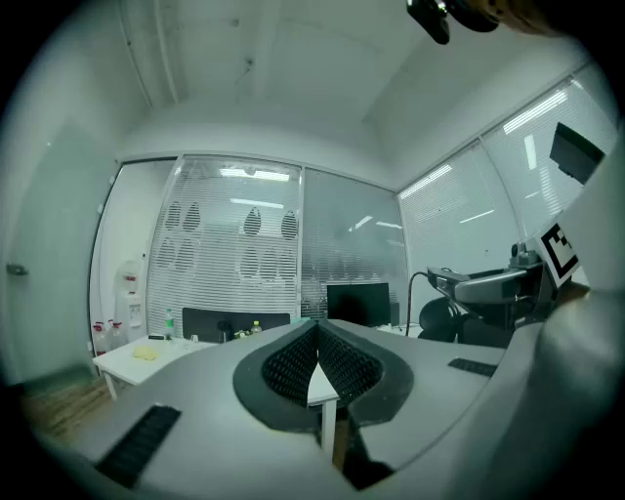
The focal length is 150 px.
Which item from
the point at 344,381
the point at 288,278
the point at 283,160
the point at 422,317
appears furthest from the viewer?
the point at 283,160

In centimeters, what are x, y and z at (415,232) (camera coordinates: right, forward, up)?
(119.3, 152.7, 19.6)

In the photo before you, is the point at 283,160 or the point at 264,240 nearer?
the point at 264,240

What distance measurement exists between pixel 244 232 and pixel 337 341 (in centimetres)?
119.5

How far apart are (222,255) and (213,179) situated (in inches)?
27.79

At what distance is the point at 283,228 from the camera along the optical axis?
1.22 m

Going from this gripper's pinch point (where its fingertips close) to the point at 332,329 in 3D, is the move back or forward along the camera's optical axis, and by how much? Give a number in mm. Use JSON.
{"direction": "back", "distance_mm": 20}

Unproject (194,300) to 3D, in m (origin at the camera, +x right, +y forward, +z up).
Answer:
(-0.882, 0.888, -0.377)

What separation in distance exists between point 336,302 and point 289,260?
49.1cm

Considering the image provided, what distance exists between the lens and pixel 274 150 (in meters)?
1.31

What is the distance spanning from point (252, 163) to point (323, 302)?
56.13 inches

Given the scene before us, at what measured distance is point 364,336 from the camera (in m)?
0.08

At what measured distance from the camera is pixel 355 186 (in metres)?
1.56

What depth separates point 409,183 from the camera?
1577mm

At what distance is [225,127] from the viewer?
3.839 feet

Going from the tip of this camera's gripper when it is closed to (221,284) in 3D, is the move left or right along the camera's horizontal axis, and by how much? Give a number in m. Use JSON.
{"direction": "left", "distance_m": 0.699}

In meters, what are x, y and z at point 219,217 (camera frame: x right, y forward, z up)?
(-0.770, 1.067, 0.263)

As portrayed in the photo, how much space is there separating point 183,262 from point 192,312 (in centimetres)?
39.0

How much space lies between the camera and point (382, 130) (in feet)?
6.57

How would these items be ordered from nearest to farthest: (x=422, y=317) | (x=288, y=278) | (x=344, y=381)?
(x=344, y=381) < (x=422, y=317) < (x=288, y=278)

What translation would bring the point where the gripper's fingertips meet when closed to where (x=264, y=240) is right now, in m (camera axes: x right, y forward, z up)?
(-0.408, 1.042, 0.125)

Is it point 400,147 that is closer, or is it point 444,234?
point 444,234

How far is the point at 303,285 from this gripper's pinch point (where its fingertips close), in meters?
1.07

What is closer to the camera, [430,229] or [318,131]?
[430,229]

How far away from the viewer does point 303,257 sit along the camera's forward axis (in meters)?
1.20

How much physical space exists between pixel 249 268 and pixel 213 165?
1.03 meters

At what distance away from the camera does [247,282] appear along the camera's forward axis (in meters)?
1.05
